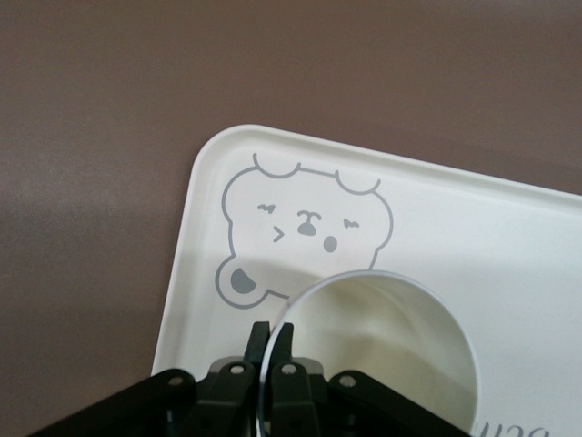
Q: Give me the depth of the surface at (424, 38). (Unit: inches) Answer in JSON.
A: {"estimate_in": 8.8}
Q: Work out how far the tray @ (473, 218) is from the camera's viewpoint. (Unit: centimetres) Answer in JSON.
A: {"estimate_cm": 22.1}
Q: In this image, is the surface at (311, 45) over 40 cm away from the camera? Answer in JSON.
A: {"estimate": false}
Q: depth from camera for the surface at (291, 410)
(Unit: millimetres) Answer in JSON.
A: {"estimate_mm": 91}
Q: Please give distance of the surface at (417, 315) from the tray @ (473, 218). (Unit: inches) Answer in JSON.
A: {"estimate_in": 3.4}
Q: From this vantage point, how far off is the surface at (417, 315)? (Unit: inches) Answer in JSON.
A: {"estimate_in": 6.7}
